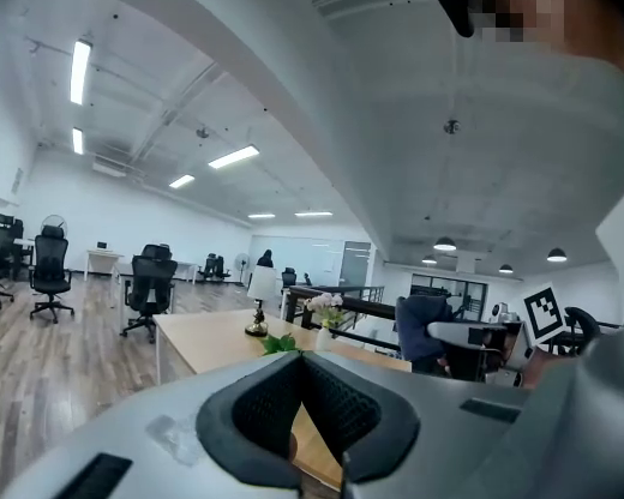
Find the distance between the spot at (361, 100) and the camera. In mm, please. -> Roughly 1944 millimeters from the viewpoint.
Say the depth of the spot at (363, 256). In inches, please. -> Roughly 209.1 inches.
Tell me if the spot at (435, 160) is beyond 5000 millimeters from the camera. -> No
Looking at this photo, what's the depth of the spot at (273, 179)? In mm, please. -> Approximately 4709 millimeters.
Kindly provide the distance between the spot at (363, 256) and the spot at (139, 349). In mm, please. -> Approximately 5308 millimeters.
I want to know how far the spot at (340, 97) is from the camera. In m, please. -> Looks like 1.511 meters.
